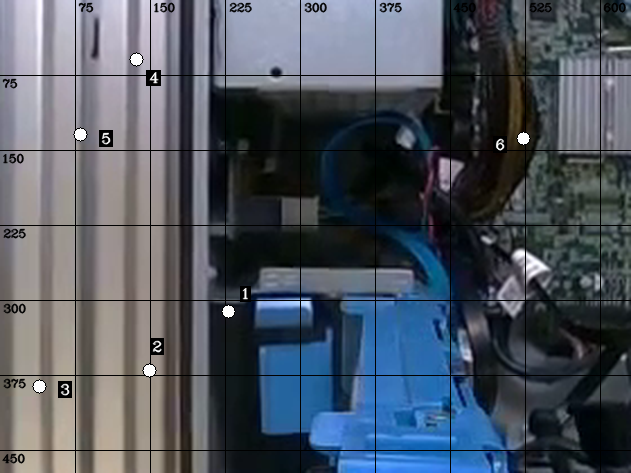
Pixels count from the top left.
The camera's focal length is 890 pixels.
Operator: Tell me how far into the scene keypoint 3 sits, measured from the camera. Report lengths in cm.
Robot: 41.7 cm
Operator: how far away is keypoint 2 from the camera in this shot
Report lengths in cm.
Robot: 41.7 cm
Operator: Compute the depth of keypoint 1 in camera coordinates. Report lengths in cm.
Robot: 26.1 cm
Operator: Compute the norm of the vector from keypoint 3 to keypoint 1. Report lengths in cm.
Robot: 19.3 cm
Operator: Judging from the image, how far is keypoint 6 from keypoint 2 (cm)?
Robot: 20.6 cm
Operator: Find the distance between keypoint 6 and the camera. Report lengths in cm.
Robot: 31.5 cm
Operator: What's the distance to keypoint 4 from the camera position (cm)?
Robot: 41.3 cm
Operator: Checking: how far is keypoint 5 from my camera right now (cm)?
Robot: 41.2 cm
